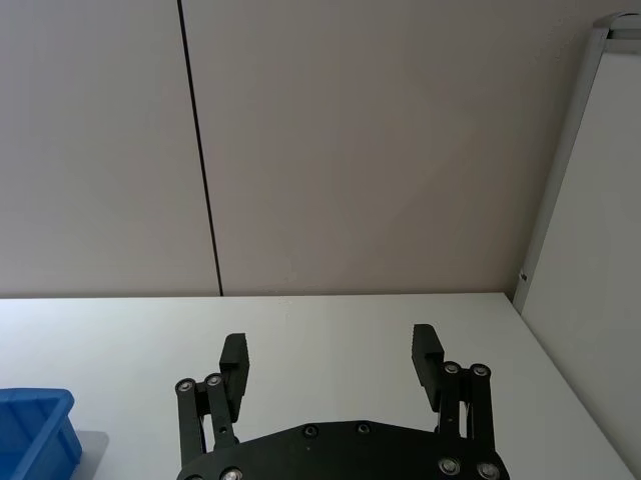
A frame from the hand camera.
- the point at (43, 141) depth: 0.476 m
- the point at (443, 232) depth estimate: 0.549 m
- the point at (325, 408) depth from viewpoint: 0.420 m
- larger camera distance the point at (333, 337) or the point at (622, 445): the point at (333, 337)
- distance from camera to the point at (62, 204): 0.518 m
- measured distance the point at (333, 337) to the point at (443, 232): 0.210 m
